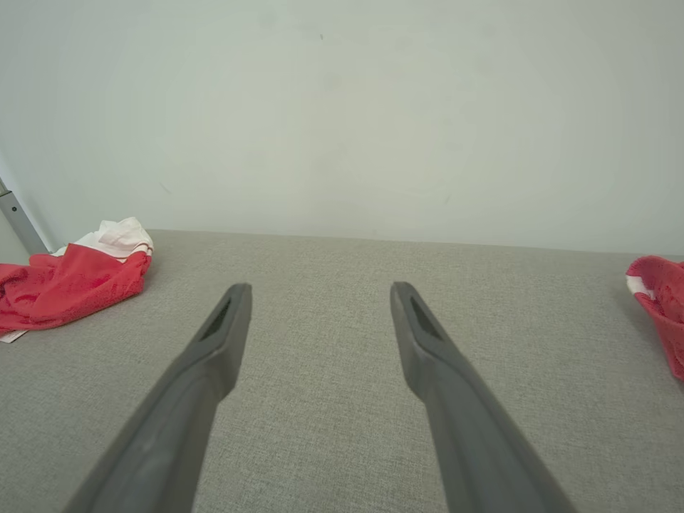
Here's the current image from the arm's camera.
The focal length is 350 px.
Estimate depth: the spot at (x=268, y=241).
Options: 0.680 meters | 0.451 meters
0.451 meters
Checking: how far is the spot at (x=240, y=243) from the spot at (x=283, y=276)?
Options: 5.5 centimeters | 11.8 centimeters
11.8 centimeters
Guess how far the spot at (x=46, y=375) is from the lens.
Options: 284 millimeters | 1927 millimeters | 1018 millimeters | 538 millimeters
284 millimeters
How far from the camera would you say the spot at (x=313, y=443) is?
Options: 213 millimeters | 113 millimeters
213 millimeters
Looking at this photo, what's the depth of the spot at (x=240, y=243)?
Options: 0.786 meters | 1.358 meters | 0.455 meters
0.455 meters
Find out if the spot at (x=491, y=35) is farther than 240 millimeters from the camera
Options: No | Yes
Yes
